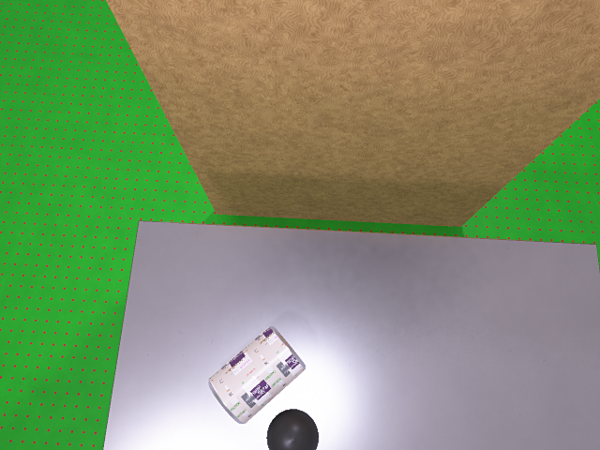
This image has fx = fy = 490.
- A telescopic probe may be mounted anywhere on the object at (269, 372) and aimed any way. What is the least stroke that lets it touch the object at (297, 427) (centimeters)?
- Approximately 1.8 centimetres
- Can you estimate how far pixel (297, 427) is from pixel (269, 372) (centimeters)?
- Approximately 7.4 centimetres
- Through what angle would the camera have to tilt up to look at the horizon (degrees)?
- Approximately 73 degrees
